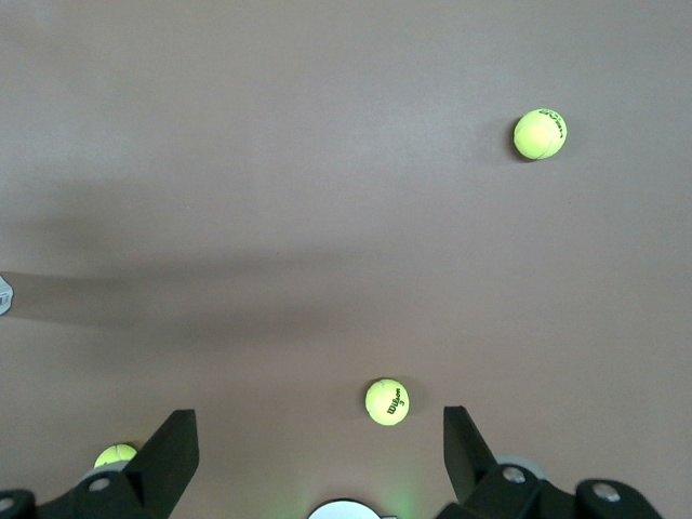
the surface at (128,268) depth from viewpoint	26 inches.
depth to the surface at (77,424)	28 inches.
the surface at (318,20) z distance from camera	23 inches.
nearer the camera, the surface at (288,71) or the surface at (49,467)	The surface at (288,71).
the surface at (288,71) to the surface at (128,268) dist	16 inches.
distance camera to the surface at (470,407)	27 inches.
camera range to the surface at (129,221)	26 inches.
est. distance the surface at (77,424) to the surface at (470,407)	26 inches.
